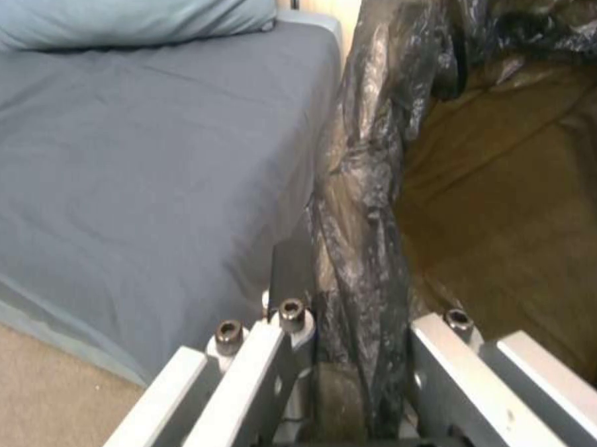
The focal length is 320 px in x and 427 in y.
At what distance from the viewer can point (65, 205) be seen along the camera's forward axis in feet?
1.34

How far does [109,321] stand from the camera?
353mm

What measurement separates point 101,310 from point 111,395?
1.002 ft

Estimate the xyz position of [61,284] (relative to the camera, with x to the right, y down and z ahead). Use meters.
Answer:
(-0.265, 0.051, 0.357)

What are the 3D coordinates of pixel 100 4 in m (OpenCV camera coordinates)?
(-0.424, -0.353, 0.686)

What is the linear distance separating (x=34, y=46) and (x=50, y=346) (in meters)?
0.50

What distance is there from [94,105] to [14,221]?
236 mm

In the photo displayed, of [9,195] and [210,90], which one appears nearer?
[9,195]

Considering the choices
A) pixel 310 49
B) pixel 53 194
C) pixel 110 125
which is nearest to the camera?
pixel 53 194

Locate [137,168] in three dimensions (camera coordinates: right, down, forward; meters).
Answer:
(-0.227, -0.058, 0.455)

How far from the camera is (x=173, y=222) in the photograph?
1.277 feet

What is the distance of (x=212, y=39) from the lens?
2.498 ft

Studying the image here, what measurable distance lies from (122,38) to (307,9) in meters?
0.49

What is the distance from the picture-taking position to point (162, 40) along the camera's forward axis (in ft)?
2.39

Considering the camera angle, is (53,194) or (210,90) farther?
(210,90)

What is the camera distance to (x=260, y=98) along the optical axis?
58.2 cm

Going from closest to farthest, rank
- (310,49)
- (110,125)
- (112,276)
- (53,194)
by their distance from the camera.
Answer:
(112,276) → (53,194) → (110,125) → (310,49)

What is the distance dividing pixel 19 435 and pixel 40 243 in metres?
0.35

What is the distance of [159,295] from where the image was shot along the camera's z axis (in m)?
0.33

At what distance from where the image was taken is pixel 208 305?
1.097 feet

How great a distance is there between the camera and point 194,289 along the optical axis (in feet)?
1.10

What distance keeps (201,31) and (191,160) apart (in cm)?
38.7

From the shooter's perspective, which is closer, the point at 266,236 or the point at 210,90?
the point at 266,236
